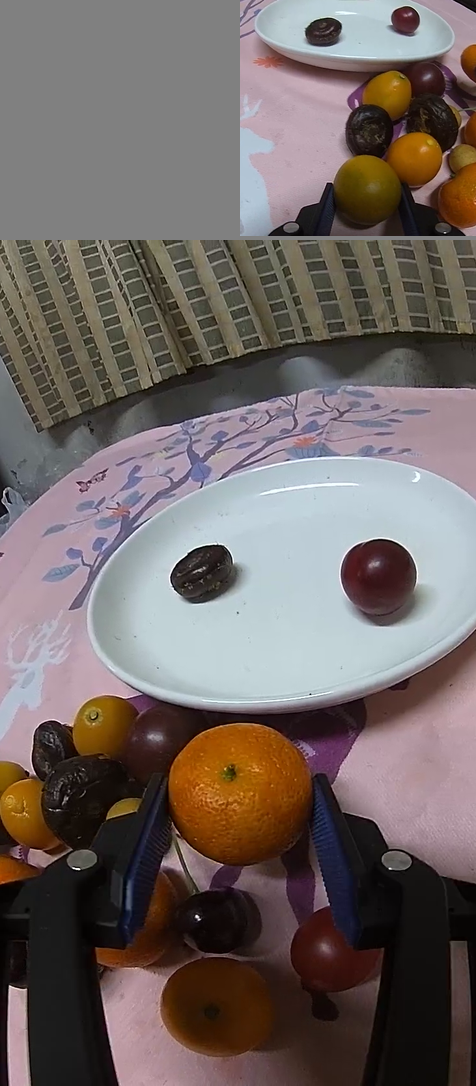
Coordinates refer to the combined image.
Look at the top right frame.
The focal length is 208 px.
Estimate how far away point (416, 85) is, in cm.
16.1
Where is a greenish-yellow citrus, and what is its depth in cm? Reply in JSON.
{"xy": [368, 189], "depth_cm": 9.9}
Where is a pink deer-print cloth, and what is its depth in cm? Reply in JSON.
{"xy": [241, 119], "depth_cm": 15.2}
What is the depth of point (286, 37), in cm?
21.9
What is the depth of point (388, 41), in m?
0.237
